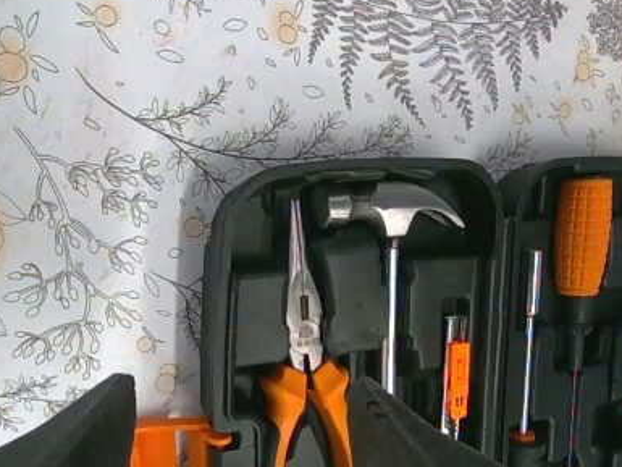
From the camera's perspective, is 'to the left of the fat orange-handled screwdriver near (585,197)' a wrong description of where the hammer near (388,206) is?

No

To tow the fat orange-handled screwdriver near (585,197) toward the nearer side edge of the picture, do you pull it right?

Yes

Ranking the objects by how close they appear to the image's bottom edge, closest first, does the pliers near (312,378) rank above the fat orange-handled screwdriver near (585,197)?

Yes

